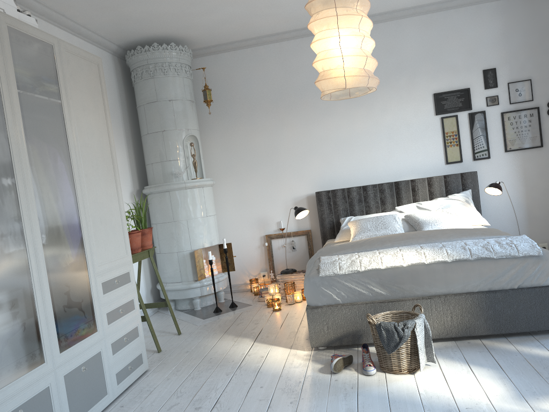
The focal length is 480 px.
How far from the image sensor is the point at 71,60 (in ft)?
9.41

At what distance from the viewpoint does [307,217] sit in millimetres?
5389

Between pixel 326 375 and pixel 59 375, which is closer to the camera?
pixel 59 375

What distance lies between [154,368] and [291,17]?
3.52 meters

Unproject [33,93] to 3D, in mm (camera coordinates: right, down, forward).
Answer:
(-1853, -931, 3656)

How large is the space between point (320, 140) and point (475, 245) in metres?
2.53

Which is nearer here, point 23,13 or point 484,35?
point 23,13

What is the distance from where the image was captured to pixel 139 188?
5197 millimetres

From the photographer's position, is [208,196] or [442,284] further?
[208,196]

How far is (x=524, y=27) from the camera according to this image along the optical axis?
4856mm

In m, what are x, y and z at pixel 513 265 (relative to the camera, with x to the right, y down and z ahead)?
(1.50, 0.32, 2.99)

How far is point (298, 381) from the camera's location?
110 inches

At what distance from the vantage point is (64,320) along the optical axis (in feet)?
10.1

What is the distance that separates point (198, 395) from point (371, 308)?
1228 mm

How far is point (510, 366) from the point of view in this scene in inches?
104

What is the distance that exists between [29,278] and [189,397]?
4.62 ft

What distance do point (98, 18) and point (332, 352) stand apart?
341cm

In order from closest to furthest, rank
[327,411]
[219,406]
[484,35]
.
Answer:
[327,411] → [219,406] → [484,35]

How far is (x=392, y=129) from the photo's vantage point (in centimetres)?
516

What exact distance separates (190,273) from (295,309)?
1.18 metres

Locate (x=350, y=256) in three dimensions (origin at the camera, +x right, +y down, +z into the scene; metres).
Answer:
(0.55, 0.30, 3.39)

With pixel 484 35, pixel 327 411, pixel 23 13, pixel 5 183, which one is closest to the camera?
pixel 327 411

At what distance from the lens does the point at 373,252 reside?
11.0 feet
